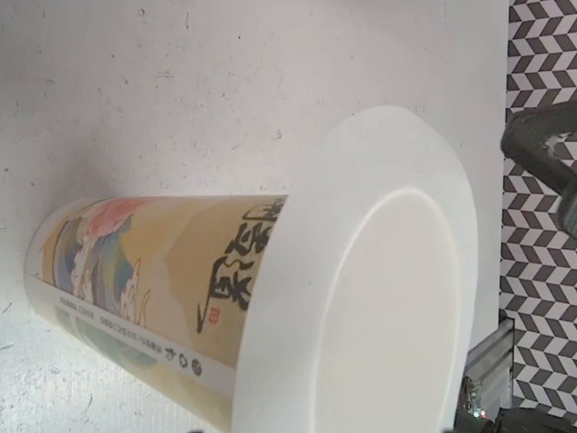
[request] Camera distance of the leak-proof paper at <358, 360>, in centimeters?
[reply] 13.6 centimeters.
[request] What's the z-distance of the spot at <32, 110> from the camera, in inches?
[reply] 9.3 inches.
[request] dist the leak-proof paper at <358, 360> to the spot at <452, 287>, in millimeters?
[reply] 52 millimeters.
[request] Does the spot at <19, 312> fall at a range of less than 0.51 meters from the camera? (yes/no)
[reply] Yes.
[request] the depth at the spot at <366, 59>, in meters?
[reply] 0.467 meters.
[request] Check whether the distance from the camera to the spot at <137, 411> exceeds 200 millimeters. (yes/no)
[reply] Yes.
